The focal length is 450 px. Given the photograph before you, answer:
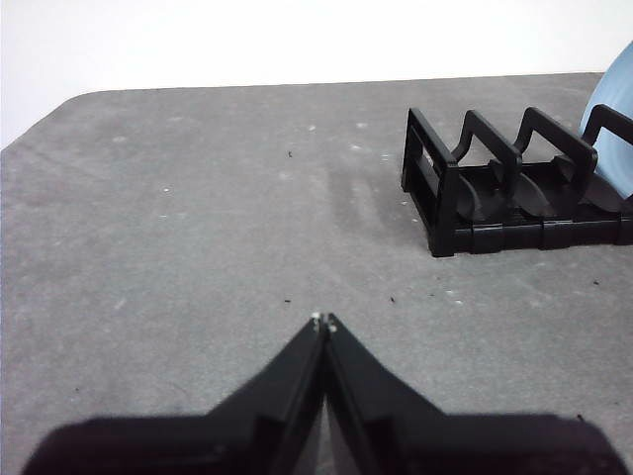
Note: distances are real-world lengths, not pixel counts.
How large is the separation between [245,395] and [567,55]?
88.5 cm

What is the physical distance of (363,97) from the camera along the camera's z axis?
69.3 centimetres

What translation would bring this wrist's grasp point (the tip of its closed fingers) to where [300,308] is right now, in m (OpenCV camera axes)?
(-0.017, 0.021, 0.175)

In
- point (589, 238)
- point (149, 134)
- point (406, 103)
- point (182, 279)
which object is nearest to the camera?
point (182, 279)

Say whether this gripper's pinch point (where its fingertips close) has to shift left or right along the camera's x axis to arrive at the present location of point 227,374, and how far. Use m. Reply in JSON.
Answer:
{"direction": "left", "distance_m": 0.056}

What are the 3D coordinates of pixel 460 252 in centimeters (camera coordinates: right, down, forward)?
(10.8, 1.2, 35.7)

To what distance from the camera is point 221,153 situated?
52.4cm

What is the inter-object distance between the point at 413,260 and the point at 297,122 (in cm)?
32.7

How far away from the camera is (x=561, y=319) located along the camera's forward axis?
0.296 metres

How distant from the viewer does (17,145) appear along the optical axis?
55.1 centimetres

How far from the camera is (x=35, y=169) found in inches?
19.48

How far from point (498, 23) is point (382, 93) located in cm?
23.4

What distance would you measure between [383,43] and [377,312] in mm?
580

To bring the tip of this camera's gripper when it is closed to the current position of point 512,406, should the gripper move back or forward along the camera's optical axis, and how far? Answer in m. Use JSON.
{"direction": "forward", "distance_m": 0.109}

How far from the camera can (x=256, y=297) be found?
1.039 feet

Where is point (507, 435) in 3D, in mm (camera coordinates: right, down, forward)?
(22, 24, 54)

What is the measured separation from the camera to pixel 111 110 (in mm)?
658

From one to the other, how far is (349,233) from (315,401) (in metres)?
0.281

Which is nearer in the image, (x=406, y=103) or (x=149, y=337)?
(x=149, y=337)

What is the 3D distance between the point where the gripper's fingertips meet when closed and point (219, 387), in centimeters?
14.7

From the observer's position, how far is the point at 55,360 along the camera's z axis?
27.2 cm

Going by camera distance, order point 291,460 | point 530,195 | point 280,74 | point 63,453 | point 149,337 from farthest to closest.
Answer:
point 280,74, point 530,195, point 149,337, point 291,460, point 63,453

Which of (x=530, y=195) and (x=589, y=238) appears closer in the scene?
(x=589, y=238)

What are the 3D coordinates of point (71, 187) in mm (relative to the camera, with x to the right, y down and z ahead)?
(-256, -51, 457)

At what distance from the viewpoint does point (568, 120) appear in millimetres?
598

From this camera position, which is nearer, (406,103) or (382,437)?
(382,437)

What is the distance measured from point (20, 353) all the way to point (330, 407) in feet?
0.827
